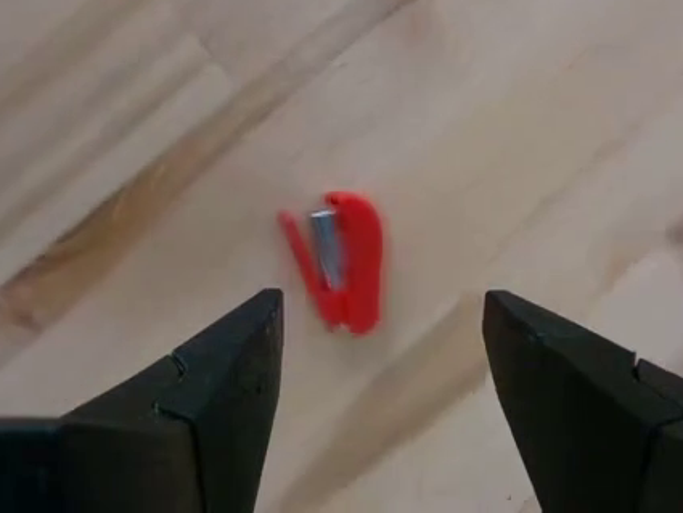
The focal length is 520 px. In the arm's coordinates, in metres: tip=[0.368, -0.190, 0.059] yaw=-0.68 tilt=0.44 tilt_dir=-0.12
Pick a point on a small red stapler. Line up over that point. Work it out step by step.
Small red stapler: at (339, 264)
Going straight down, the gripper lands at: (327, 285)
Error right in the picture ≈ 0.003 m
Error up in the picture ≈ 0.006 m
Picture right, in the arm's axes = (cos(yaw), sin(yaw)) = (cos(-0.68), sin(-0.68)) = (0.778, -0.629)
Picture up, in the arm's axes = (-sin(yaw), cos(yaw)) = (0.629, 0.778)
Move = error right * picture right + error up * picture up = 0.003 * (0.778, -0.629) + 0.006 * (0.629, 0.778) = (0.006, 0.003) m
New position = tip + move = (0.368, -0.190) + (0.006, 0.003) = (0.374, -0.187) m
Distance to move = sqrt(0.006^2 + 0.003^2) = 0.007 m
Already lined up (within 0.02 m)? 0.007 < 0.02, so yes
